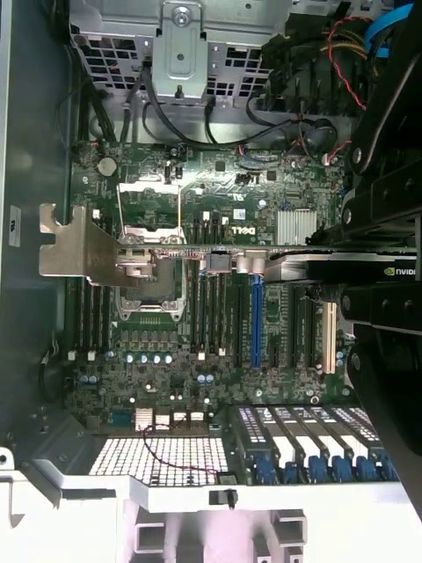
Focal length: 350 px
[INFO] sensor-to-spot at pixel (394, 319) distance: 7.9 cm.
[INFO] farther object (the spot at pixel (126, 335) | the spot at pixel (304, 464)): The spot at pixel (126, 335).
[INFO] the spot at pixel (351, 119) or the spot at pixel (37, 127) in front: The spot at pixel (37, 127).
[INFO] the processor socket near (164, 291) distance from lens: 37.7 cm.
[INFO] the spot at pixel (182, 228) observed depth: 38.0 cm.
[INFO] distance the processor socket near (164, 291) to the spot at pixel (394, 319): 31.3 cm.
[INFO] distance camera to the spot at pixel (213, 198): 38.5 cm.
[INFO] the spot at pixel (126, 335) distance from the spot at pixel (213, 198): 17.7 cm.
